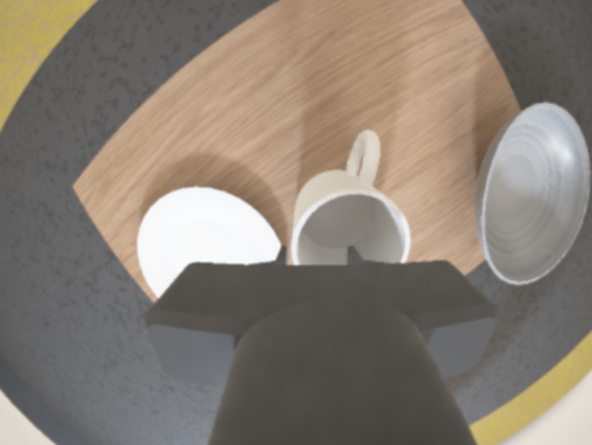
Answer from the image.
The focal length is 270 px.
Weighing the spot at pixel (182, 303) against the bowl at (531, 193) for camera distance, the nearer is the spot at pixel (182, 303).
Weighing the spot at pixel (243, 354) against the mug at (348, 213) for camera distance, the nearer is the spot at pixel (243, 354).
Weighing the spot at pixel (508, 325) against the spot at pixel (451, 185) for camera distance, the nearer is the spot at pixel (451, 185).
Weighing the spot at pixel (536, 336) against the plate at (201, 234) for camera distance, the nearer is the plate at (201, 234).
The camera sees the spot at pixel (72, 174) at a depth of 0.238 m.
